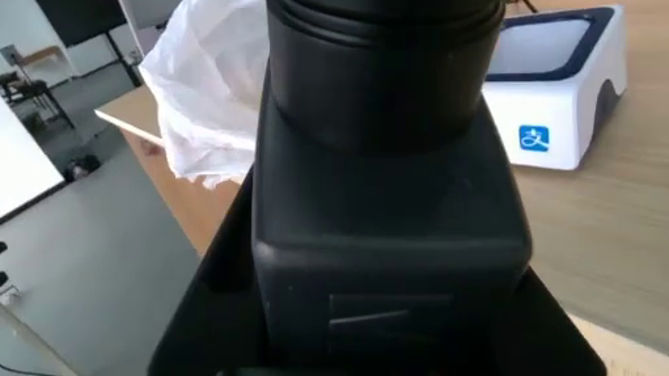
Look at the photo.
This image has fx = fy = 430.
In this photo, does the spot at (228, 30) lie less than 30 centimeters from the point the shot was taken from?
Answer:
No.
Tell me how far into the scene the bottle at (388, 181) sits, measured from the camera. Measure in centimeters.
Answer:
Around 6.5 centimeters.
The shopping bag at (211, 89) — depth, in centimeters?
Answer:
Around 49.1 centimeters.
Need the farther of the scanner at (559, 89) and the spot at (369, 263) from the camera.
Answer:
The scanner at (559, 89).
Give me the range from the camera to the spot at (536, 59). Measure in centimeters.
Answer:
Around 30.9 centimeters.
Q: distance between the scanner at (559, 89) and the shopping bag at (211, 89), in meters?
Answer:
Around 0.369 meters.
